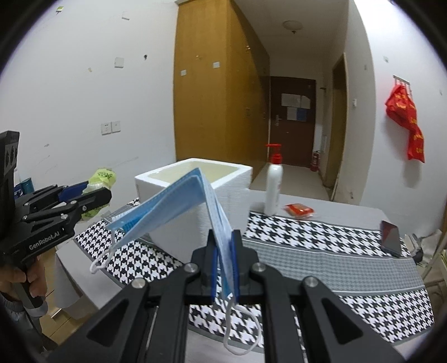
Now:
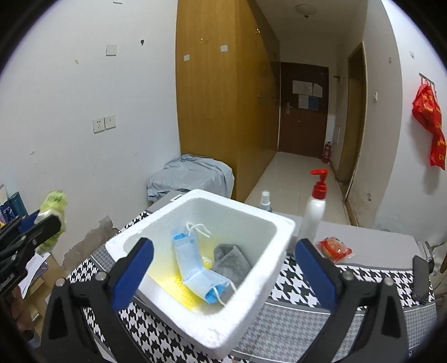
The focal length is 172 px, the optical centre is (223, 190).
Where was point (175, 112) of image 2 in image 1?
[172, 122]
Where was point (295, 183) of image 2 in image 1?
[283, 189]
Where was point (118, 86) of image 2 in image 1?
[124, 95]
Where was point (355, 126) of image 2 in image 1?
[339, 133]
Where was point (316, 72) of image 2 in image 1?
[304, 85]
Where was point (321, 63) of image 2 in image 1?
[308, 76]
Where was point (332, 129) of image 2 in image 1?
[319, 138]
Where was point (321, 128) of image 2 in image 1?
[309, 138]
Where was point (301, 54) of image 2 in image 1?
[290, 67]
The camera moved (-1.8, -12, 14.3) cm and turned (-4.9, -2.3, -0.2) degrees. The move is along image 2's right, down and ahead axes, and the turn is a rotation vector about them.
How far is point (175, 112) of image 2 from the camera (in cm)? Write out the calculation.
In image 1: (172, 122)
Lens distortion: too large to triangulate
Depth by eye ≈ 142.7 cm
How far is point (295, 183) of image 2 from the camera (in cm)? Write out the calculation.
In image 1: (283, 189)
Lens distortion: too large to triangulate
Depth by eye ≈ 232.8 cm
